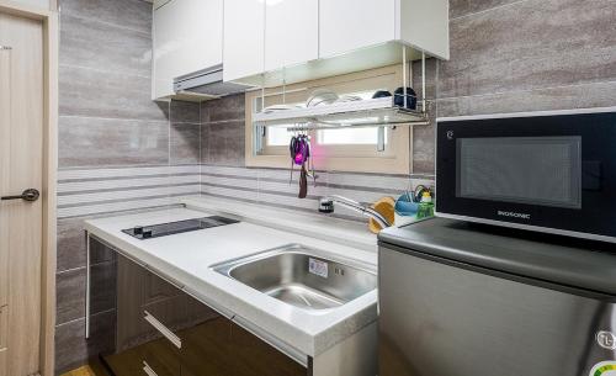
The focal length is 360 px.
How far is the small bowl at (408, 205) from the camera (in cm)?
132.5
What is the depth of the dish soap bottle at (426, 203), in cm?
124.1
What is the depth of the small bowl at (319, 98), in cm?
147.3
